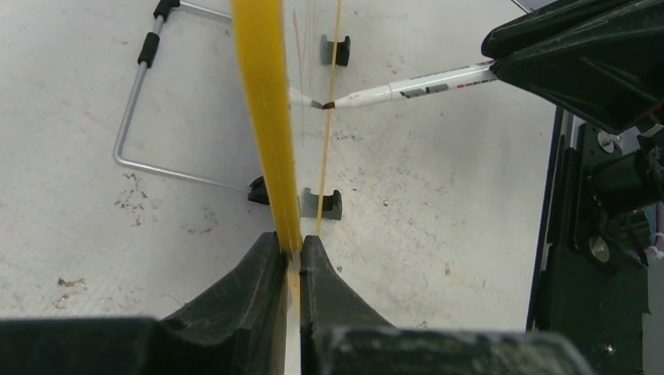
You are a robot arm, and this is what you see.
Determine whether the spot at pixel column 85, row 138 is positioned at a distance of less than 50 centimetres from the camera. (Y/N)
Y
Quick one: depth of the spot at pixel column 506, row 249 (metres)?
Roughly 0.435 metres
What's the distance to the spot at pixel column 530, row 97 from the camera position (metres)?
Roughly 0.551 metres
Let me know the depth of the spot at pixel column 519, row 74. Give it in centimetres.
Roughly 21.7 centimetres
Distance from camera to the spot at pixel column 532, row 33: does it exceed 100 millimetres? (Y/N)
Y
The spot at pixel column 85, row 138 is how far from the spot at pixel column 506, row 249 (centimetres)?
Roughly 38.2 centimetres
